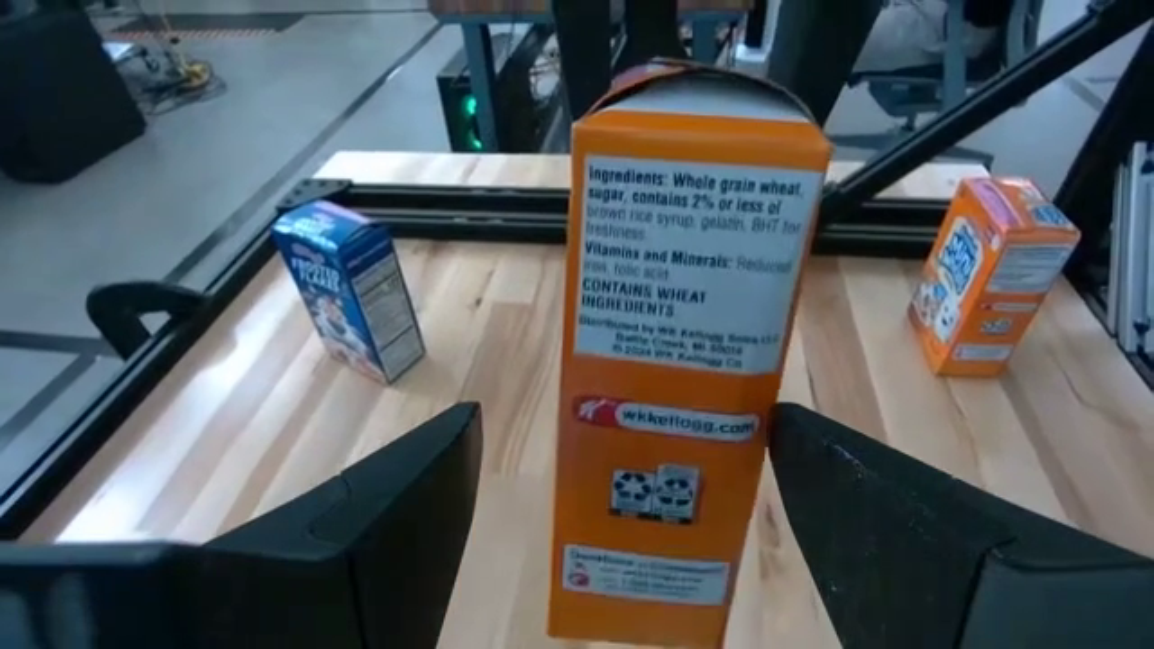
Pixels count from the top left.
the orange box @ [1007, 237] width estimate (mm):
79
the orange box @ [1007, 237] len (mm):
134
